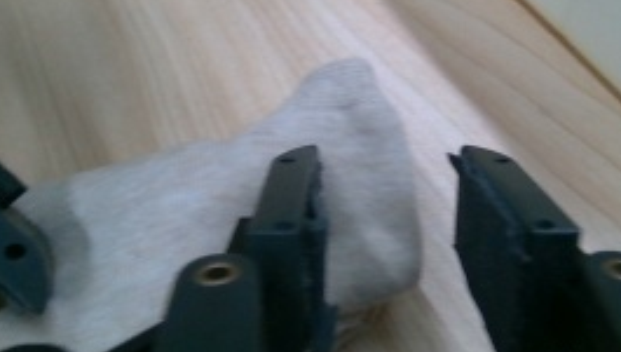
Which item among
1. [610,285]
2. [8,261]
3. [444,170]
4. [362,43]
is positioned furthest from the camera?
[362,43]

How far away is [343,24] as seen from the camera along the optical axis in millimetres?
165

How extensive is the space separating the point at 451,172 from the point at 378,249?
5.6 cm

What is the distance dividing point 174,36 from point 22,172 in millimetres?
60

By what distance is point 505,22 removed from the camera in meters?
0.163

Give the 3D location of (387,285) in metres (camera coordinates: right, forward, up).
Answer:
(0.014, 0.091, -0.019)

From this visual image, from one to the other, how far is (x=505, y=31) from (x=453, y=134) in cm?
4.6

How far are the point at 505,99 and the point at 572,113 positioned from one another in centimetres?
2.0

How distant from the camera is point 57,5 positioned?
0.173m

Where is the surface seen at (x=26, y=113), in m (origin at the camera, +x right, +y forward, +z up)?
(-0.082, 0.152, 0.018)

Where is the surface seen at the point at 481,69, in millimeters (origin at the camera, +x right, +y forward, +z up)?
(54, 154, 33)

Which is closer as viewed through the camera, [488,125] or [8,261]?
[8,261]

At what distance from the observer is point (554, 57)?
15.6cm

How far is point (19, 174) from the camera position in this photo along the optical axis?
0.143m

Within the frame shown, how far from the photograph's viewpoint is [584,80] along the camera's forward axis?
15.1 cm

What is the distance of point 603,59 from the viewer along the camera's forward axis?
14.5 centimetres

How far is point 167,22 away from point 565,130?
12.9 centimetres

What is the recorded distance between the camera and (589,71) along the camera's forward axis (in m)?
0.152

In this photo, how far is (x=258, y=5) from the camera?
0.170 metres

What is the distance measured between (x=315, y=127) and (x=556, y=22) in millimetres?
104

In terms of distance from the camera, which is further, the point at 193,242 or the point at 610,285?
the point at 193,242

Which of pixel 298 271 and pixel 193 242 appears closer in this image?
pixel 298 271

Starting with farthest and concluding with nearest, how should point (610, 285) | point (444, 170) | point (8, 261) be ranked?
point (444, 170)
point (8, 261)
point (610, 285)
